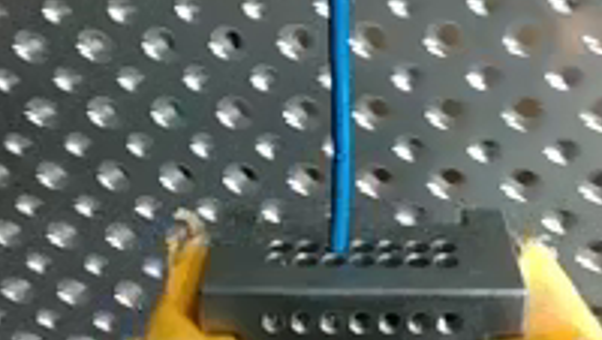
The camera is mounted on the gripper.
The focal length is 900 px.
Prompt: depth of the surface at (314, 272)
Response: 11.8 cm.

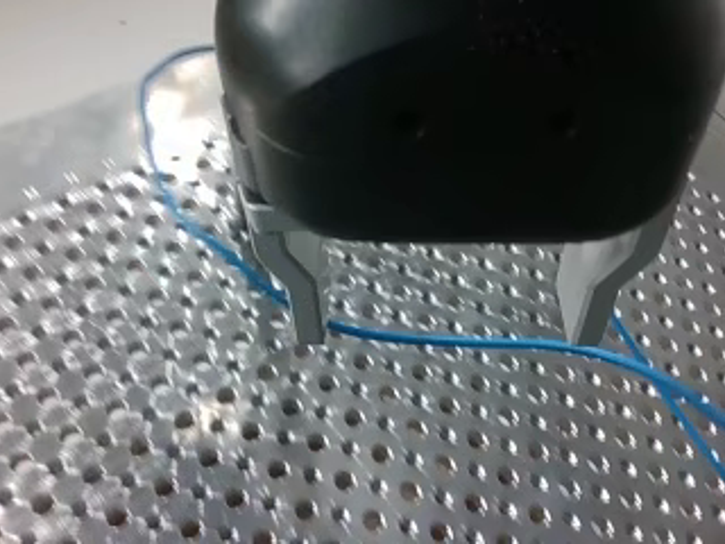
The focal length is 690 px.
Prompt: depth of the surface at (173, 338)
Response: 31.7 cm.

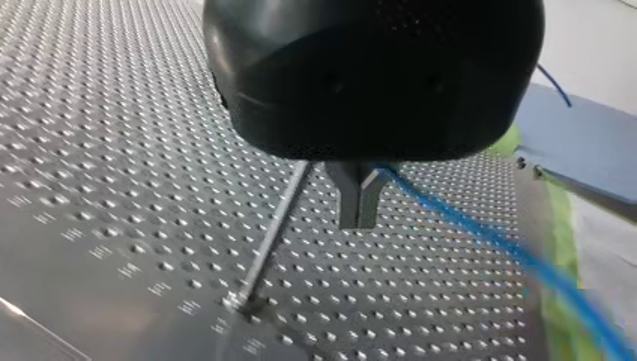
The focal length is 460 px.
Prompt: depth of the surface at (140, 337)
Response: 21.4 cm.

